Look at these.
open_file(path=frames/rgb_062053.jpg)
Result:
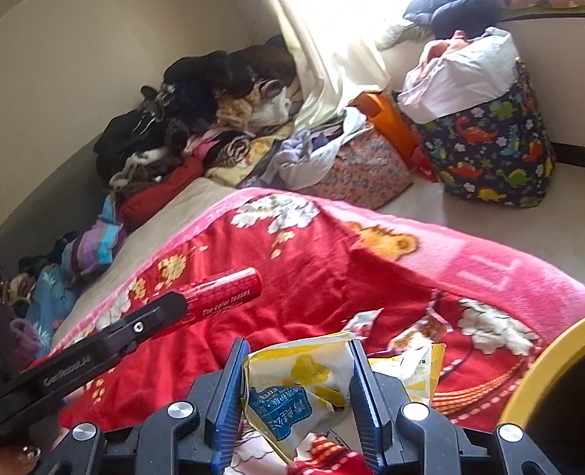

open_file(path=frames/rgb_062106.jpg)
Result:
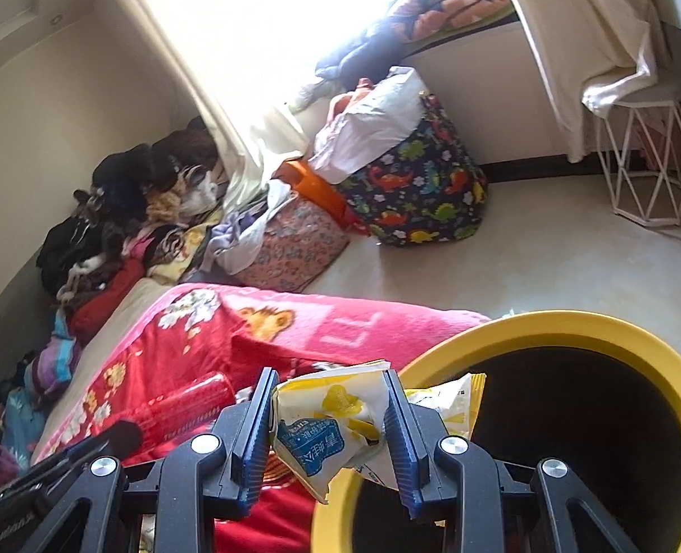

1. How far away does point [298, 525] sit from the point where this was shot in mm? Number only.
227
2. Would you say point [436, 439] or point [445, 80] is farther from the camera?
point [445, 80]
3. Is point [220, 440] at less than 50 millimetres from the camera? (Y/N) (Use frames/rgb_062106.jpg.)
N.
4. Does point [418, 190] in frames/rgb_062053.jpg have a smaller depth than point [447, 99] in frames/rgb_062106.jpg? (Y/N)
N.
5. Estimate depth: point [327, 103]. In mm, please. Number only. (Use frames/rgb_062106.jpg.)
1551
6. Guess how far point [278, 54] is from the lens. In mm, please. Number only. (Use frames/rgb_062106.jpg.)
1675
